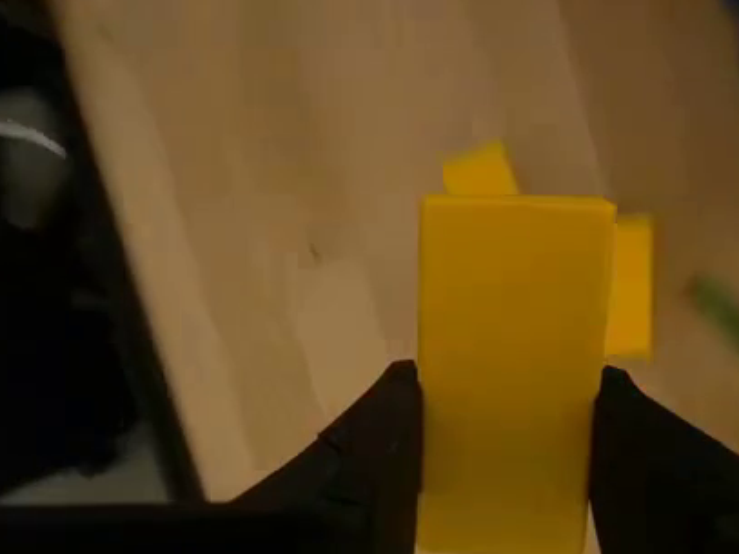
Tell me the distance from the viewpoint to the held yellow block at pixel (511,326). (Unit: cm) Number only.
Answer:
9.0
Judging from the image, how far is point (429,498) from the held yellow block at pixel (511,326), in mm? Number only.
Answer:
33
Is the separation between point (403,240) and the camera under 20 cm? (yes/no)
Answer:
no
